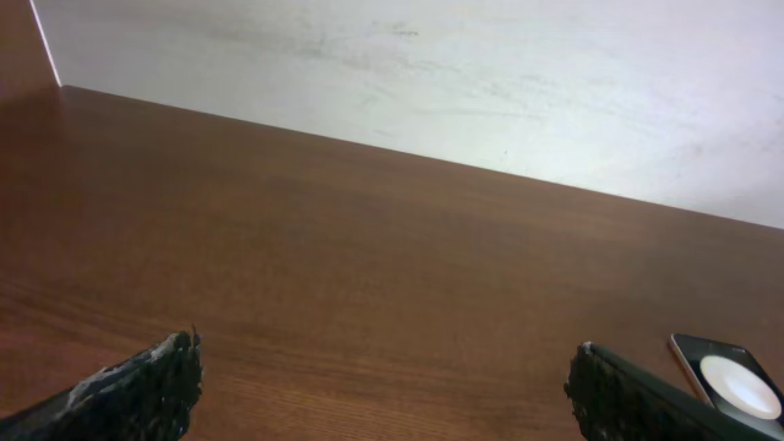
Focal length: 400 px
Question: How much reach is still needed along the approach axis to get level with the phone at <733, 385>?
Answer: 6.4 inches along the approach axis.

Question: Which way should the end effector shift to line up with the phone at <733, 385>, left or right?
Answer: Easy: right.

